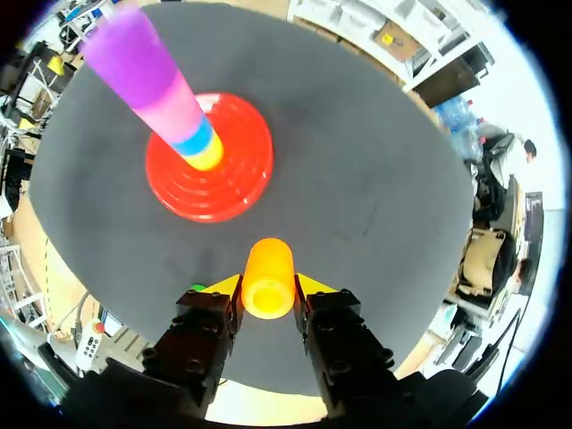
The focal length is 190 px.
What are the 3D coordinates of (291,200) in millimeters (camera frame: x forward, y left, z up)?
(248, -22, 10)

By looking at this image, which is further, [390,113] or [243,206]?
[390,113]

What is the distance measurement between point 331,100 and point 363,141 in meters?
0.082

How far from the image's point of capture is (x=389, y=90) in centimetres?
26.7

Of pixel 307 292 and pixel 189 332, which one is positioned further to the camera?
pixel 307 292

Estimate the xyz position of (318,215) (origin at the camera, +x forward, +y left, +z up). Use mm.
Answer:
(252, -59, -10)

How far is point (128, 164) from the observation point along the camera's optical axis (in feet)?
0.724

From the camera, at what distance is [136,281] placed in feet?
0.731

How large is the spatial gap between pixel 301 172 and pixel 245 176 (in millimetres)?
77

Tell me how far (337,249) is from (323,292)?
0.593ft

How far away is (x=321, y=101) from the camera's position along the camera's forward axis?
252 mm

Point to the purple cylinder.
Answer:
(135, 54)

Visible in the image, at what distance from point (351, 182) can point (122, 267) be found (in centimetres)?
38.2

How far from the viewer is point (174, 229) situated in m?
0.231

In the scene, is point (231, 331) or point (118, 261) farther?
point (118, 261)

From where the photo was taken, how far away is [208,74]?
232 millimetres

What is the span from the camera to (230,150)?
21.7 cm

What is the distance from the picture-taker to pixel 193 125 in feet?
0.395
